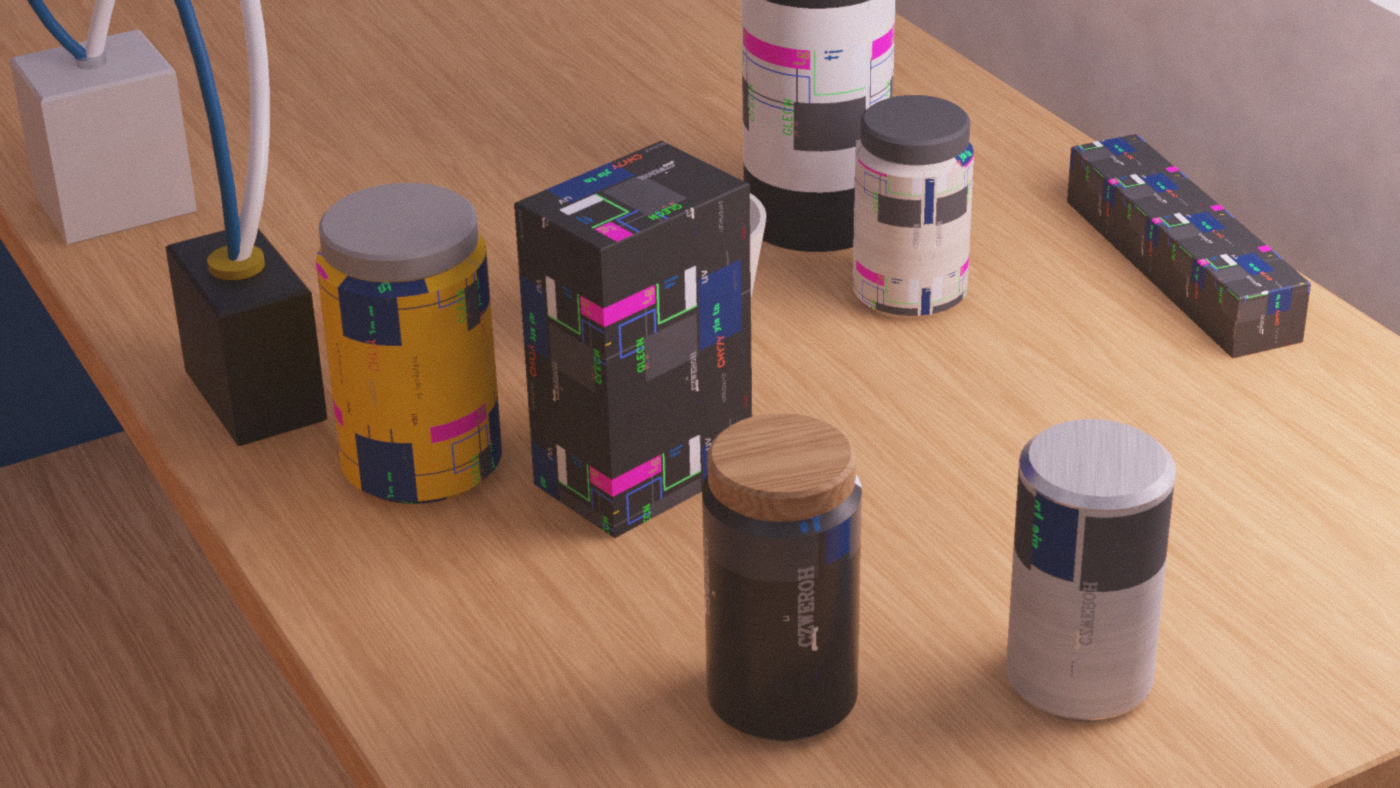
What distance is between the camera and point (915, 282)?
4.388 feet

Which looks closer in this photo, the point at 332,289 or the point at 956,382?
the point at 332,289

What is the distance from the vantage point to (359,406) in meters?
1.186

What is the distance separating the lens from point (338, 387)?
3.915ft

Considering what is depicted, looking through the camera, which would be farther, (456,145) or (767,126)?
(456,145)

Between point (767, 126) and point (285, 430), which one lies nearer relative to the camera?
point (285, 430)

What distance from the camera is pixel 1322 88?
143.8cm

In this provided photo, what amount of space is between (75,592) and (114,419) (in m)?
0.308

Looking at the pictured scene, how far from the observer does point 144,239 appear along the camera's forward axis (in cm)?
145.3

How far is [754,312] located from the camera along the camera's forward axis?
53.84 inches

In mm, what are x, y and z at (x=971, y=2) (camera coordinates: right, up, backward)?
(197, 283, -1748)

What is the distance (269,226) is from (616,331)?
0.408 m

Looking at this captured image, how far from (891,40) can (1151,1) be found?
26.1cm

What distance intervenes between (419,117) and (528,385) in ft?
1.440

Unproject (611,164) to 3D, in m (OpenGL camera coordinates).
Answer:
(-0.043, 0.111, -1.169)

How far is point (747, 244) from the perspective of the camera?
1167 millimetres

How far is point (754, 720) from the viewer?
1050mm

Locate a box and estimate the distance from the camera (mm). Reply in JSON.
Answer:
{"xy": [1188, 246], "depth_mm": 1342}
